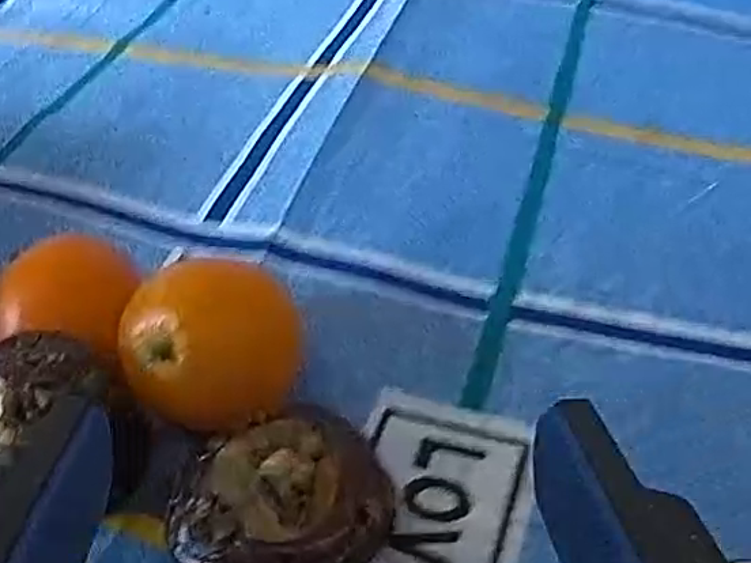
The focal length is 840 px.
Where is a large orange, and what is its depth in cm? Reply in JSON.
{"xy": [212, 329], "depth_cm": 15.2}
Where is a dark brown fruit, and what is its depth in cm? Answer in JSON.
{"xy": [280, 507], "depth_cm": 13.1}
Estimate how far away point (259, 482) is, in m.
0.134
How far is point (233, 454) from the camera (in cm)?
14.0
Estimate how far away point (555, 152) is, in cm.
23.2
